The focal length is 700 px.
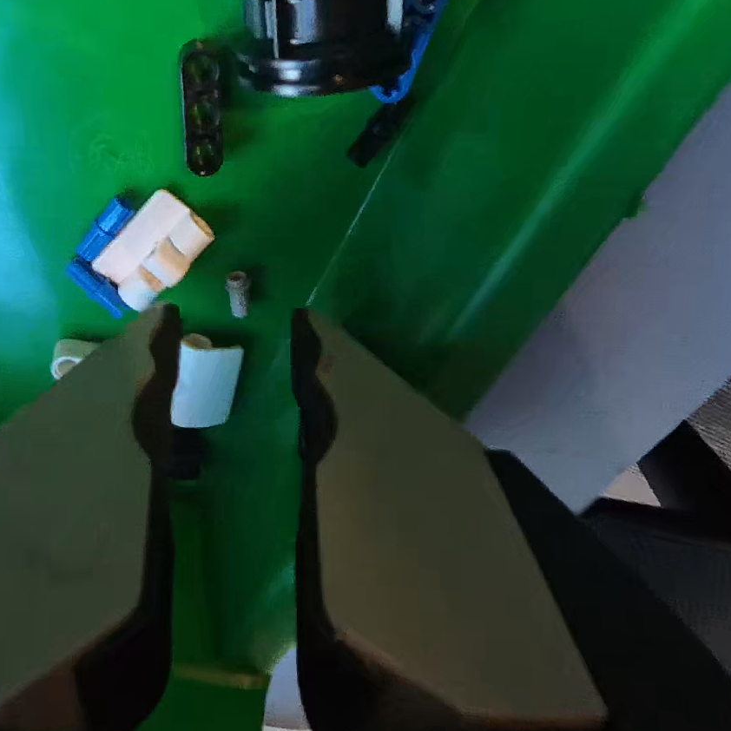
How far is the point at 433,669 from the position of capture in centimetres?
6.9

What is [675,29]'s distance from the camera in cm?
10.4

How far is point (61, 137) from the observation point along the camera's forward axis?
0.424 feet

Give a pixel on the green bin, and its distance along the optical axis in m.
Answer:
[578,87], 0.113 m

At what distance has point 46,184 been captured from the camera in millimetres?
133

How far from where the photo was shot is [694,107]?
111 mm

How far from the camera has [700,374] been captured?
225mm
